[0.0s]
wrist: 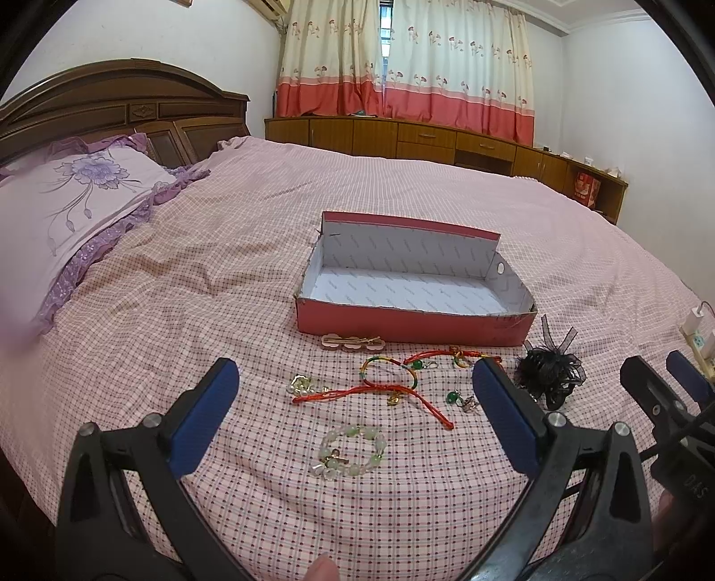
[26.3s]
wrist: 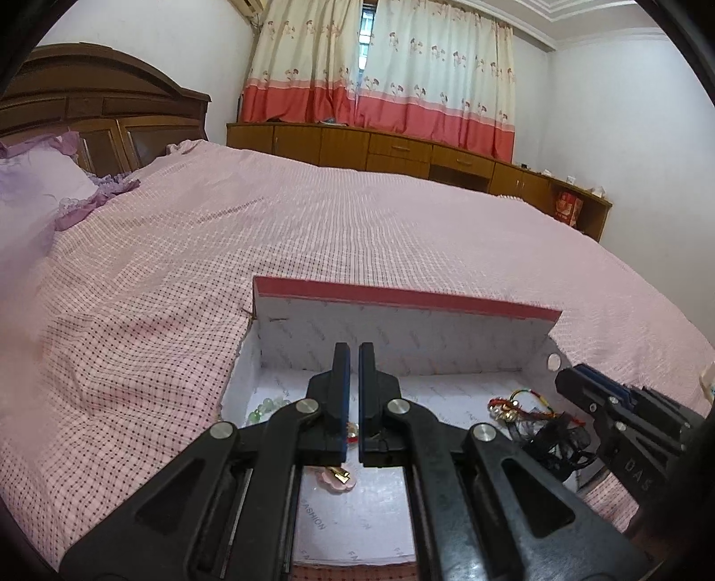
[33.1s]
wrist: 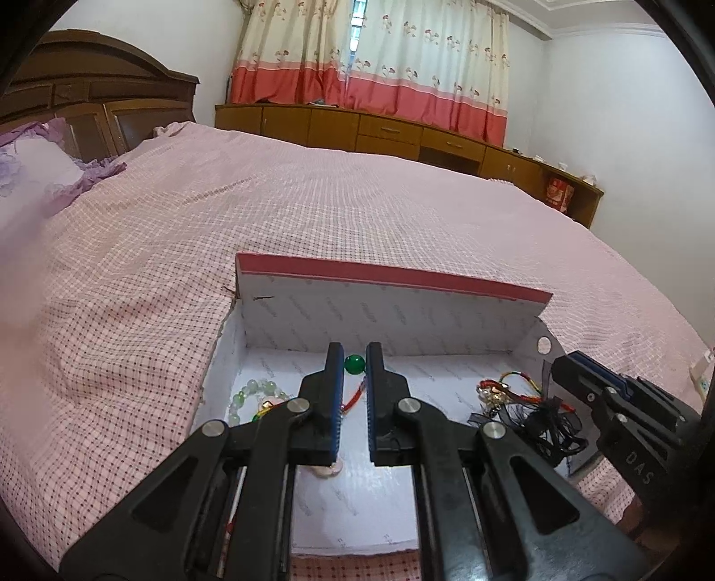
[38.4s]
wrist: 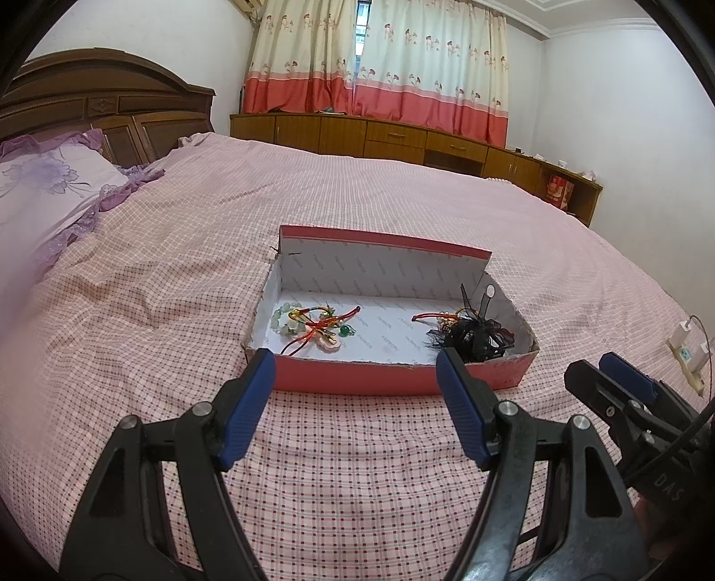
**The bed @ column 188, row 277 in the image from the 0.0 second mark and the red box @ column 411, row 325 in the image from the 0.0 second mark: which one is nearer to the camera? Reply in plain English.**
Depth-wise, of the bed @ column 188, row 277 in the image from the 0.0 second mark and the red box @ column 411, row 325 in the image from the 0.0 second mark, the nearer is the red box.

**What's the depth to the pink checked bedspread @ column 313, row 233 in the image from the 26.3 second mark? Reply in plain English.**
Relative to the camera, the pink checked bedspread @ column 313, row 233 in the image from the 26.3 second mark sits at a depth of 18.2 inches.

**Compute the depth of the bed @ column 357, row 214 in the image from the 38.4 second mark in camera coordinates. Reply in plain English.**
The camera sees the bed @ column 357, row 214 in the image from the 38.4 second mark at a depth of 22.8 inches.

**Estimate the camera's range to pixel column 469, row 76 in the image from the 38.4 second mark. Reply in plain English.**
The image puts pixel column 469, row 76 in the image from the 38.4 second mark at a depth of 75.6 inches.

